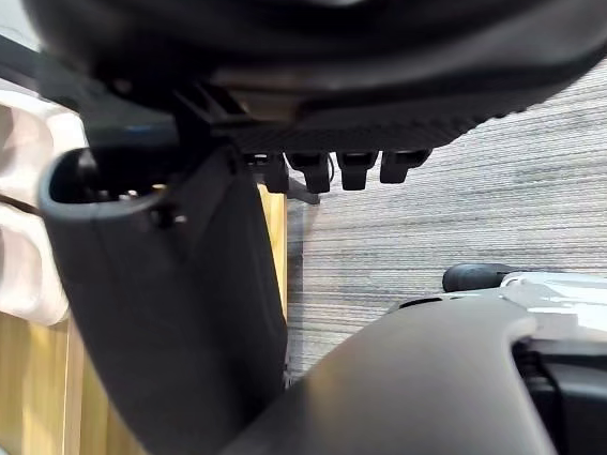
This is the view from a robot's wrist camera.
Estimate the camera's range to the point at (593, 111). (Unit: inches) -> 17.7 in.
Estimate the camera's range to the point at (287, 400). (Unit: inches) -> 2.6 in.
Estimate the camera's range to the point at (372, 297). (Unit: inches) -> 22.9 in.
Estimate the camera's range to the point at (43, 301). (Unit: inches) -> 9.5 in.
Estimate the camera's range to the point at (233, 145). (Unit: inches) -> 2.5 in.
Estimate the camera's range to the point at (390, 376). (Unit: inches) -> 2.5 in.
